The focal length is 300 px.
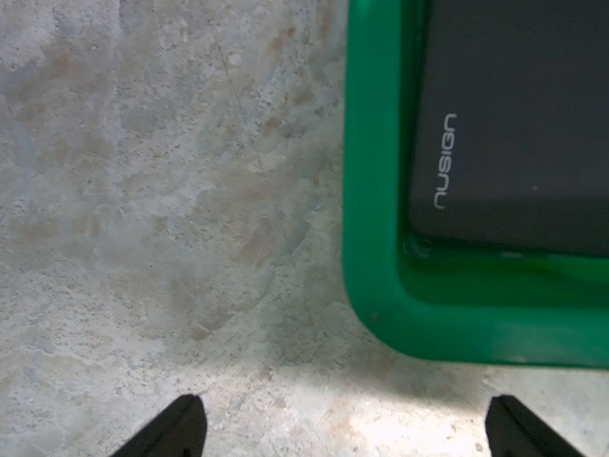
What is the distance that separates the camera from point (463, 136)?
0.299 feet

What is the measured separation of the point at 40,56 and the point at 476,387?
0.791 ft

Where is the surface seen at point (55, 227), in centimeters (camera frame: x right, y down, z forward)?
(-11.7, 0.0, 16.2)

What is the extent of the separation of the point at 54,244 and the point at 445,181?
17.9 centimetres

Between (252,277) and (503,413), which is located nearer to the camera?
(503,413)

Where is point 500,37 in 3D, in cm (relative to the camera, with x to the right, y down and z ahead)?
(6.4, -5.8, 9.0)

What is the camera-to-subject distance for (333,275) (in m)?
0.12

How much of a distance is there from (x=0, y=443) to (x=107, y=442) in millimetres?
61

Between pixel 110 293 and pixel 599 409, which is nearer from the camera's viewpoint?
pixel 599 409

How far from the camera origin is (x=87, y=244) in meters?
0.16

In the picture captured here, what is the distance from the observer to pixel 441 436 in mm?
112

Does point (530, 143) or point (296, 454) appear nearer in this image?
point (530, 143)

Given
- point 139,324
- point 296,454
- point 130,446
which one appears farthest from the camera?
point 139,324

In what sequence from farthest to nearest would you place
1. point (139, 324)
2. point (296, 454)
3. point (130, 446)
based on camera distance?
point (139, 324) > point (296, 454) > point (130, 446)

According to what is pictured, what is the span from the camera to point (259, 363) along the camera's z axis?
0.437ft

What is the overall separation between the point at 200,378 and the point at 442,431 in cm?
10.6

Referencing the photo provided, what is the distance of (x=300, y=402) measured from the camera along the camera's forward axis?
12.8cm

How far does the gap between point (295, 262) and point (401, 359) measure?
0.06 metres

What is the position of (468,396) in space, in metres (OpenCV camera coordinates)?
(0.066, 0.063, 0.109)

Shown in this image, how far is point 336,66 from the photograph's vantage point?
0.13 meters

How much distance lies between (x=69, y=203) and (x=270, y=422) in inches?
5.28

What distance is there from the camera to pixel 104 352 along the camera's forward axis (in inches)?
6.07

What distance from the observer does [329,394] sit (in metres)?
0.12
